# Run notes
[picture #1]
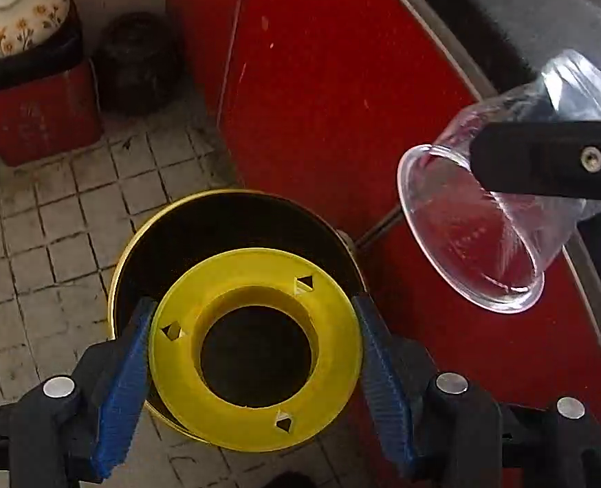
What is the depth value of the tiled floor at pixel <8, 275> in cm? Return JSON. {"answer_cm": 75.6}
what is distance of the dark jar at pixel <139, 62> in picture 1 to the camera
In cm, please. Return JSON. {"answer_cm": 79.9}
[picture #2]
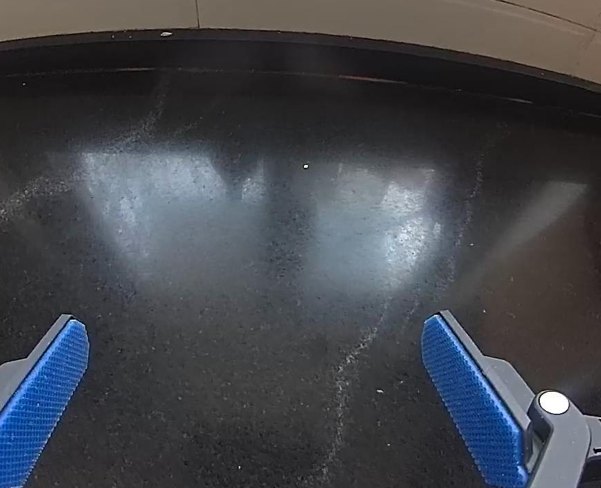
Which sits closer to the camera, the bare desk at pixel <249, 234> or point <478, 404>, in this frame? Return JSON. {"answer": "point <478, 404>"}
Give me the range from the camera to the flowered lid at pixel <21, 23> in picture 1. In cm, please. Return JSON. {"answer_cm": 57.8}
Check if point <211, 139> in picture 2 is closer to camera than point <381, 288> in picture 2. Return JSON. {"answer": false}
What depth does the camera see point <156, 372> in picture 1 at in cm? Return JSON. {"answer_cm": 10.2}
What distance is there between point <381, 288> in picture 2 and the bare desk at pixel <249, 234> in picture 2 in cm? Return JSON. {"answer_cm": 10.9}
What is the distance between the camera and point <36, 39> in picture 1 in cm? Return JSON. {"answer_cm": 59.7}
